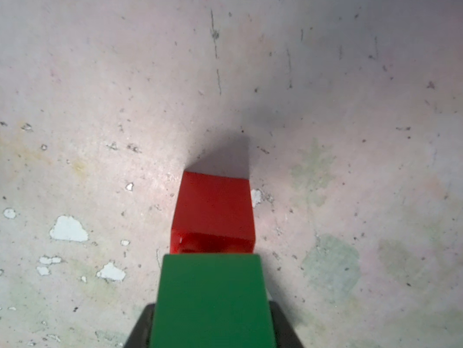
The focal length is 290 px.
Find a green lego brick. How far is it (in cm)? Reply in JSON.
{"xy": [211, 341], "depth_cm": 7.0}
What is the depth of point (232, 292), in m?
0.08
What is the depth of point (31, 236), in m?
0.17
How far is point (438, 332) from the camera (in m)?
0.18
